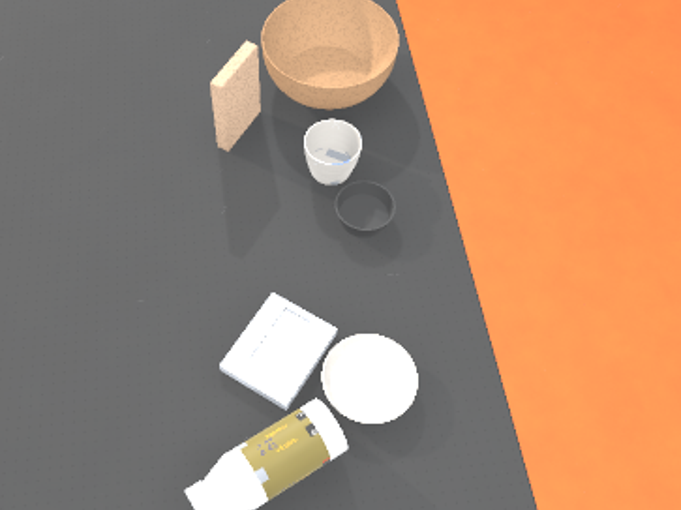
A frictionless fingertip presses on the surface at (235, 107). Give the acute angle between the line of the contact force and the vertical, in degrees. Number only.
90

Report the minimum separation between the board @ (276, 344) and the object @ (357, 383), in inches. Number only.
0.3

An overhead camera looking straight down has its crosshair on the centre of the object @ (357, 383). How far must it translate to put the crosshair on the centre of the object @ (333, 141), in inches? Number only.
8.4

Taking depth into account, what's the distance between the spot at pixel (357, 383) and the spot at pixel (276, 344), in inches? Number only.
2.8

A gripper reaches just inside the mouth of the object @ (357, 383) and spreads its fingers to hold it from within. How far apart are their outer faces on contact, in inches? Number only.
2.8

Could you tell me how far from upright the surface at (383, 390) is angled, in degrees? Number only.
90

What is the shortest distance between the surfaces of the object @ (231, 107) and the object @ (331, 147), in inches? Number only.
2.6

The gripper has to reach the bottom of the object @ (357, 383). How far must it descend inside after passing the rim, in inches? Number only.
0.5

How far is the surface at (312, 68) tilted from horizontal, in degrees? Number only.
0

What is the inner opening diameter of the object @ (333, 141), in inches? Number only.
1.9

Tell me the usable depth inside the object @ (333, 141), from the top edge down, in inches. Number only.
1.2

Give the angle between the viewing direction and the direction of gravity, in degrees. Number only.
31

